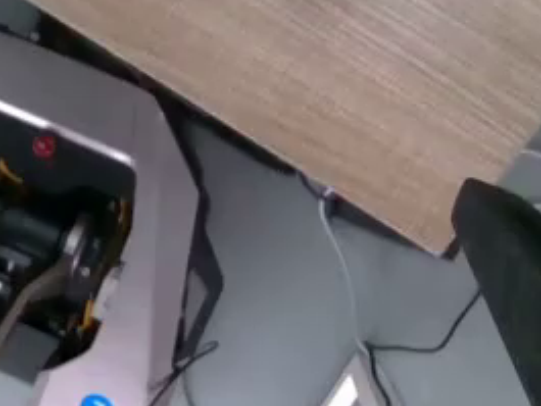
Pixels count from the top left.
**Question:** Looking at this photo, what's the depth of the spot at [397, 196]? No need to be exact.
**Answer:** 0.38 metres from the camera.

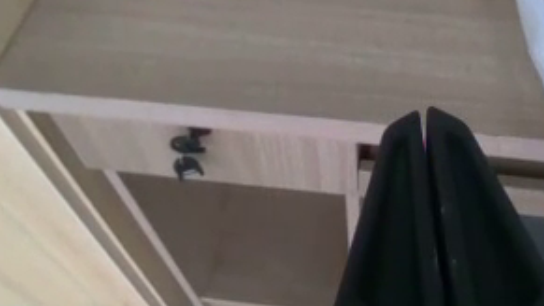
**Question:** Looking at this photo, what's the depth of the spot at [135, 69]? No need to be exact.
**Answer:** 0.54 metres from the camera.

